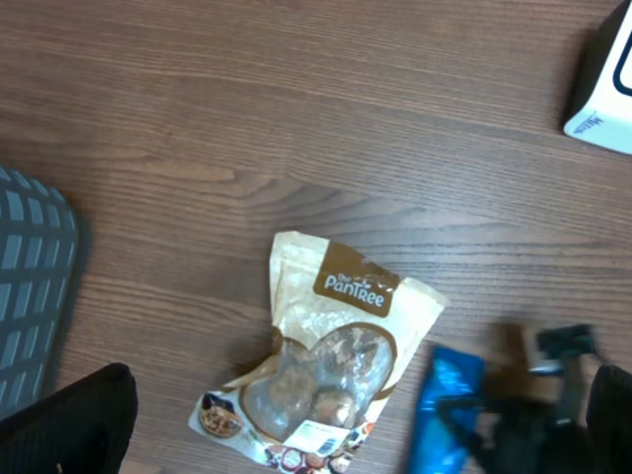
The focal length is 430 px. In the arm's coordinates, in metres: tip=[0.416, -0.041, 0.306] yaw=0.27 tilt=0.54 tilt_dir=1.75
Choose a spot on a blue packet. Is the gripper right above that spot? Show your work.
Blue packet: pixel (454, 375)
Going straight down, the gripper lands at: (338, 305)
Offset right in the image ≈ 0.109 m
Offset up in the image ≈ -0.068 m
Image right, in the arm's axes = (cos(yaw), sin(yaw)) = (cos(0.27), sin(0.27)) = (0.964, 0.267)
Image up, in the arm's axes = (-sin(yaw), cos(yaw)) = (-0.267, 0.964)
Move = offset right * image right + offset up * image up = 0.109 * (0.964, 0.267) + (-0.068) * (-0.267, 0.964) = (0.123, -0.036) m
Goal = tip + move = (0.416, -0.041) + (0.123, -0.036) = (0.539, -0.077) m
Distance to move = sqrt(0.123^2 + (-0.036)^2) = 0.128 m
Lined up (within 0.02 m)? 0.128 >= 0.02, so no
